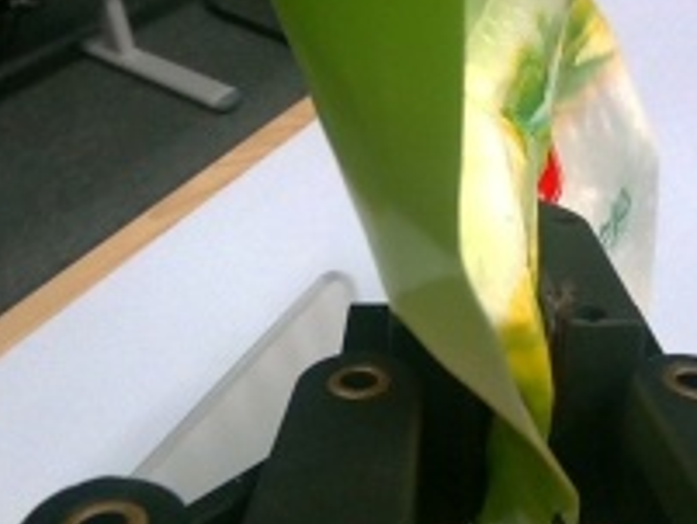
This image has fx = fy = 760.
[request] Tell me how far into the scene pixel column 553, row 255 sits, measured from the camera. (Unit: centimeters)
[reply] about 9.7 centimeters
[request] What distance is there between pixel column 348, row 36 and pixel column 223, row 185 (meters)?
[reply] about 0.383 meters
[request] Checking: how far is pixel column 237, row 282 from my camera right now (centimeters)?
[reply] about 36.4 centimeters
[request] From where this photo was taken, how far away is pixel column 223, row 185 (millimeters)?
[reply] about 439 millimeters
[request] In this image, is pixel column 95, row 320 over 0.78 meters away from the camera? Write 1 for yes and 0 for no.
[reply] 0
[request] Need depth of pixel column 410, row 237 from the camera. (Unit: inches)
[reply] about 2.7 inches
